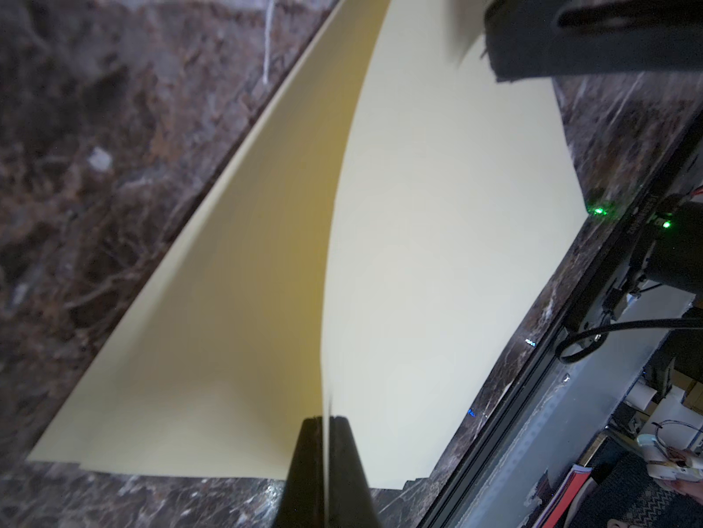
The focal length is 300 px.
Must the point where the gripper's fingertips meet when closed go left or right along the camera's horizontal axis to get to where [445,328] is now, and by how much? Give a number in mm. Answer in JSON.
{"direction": "right", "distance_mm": 58}

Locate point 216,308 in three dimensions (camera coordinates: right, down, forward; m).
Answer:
(-0.040, 0.012, 0.083)

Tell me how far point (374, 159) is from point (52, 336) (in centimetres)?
9.6

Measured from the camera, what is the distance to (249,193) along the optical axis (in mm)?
78

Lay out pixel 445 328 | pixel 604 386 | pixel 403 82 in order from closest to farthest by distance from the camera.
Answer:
pixel 403 82, pixel 445 328, pixel 604 386

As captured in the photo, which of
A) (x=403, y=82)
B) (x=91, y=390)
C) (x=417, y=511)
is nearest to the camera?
(x=91, y=390)

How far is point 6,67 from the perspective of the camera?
0.046 m

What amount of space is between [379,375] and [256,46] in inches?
4.97

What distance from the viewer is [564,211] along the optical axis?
191 millimetres

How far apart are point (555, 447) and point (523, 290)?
33.8 cm

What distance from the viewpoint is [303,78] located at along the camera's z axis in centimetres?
7.6

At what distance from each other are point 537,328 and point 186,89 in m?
0.260

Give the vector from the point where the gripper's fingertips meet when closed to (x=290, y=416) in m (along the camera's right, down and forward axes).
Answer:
(-0.016, 0.007, 0.021)

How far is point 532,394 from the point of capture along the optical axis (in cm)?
27.9

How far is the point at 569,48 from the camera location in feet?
0.272

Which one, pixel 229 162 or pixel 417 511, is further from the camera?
pixel 417 511

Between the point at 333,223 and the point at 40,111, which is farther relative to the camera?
the point at 333,223

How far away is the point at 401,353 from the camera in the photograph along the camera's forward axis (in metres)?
0.144

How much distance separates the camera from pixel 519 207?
0.521 ft

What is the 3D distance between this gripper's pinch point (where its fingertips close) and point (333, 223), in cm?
6.3

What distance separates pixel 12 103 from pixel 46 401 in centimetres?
6.3

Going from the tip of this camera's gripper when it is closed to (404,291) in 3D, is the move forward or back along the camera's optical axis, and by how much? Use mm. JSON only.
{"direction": "forward", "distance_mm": 34}

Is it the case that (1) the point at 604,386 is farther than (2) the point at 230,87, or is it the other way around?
(1) the point at 604,386

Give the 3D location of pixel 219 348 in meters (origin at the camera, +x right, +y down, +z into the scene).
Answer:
(-0.041, 0.025, 0.088)

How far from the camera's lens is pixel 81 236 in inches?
2.34

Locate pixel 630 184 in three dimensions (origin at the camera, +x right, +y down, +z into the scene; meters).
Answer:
(0.204, -0.055, 0.238)

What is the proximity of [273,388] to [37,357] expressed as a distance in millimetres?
67
